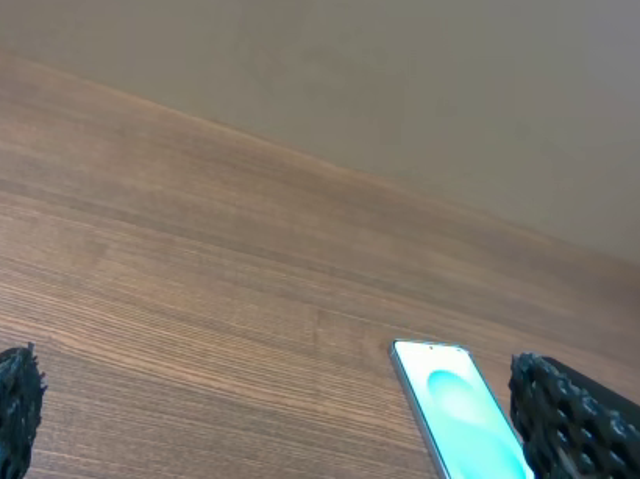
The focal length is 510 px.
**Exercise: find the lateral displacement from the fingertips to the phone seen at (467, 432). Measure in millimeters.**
117 millimeters to the right or so.

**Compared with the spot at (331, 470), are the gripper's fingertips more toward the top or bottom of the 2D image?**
The gripper's fingertips are nearer the top of the 2D image than the spot at (331, 470).

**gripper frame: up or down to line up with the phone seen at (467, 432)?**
Move the gripper down.

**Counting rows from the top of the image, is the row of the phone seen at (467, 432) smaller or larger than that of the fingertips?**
The row number is larger for the phone seen at (467, 432).

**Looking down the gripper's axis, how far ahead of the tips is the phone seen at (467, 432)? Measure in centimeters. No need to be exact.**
16 centimeters or so.

